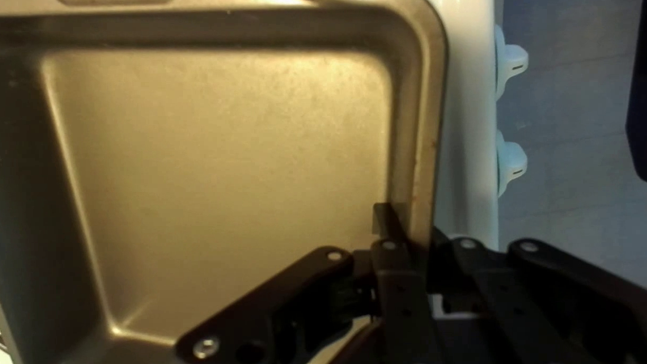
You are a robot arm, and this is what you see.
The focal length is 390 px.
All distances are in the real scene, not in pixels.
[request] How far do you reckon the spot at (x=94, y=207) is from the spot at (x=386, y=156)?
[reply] Around 7.1 inches
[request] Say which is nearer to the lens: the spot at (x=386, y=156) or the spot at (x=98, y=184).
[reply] The spot at (x=386, y=156)
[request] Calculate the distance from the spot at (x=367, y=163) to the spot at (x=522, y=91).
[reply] Around 42.1 inches
